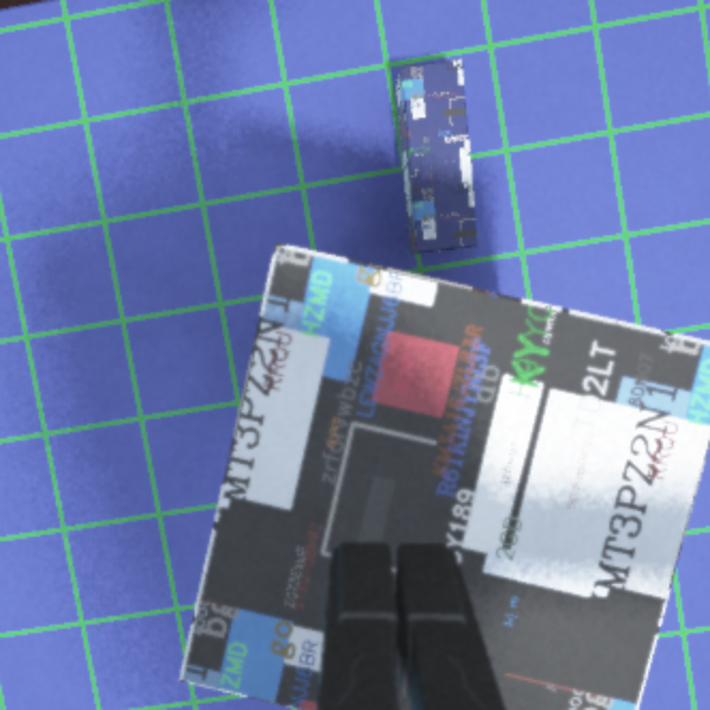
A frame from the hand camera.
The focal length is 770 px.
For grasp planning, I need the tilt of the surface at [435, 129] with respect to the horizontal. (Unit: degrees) 0°
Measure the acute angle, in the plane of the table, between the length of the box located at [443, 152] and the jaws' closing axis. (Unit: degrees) 83°
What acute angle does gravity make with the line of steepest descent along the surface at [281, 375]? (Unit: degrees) 90°
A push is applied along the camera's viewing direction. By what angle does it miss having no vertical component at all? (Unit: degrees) 83°
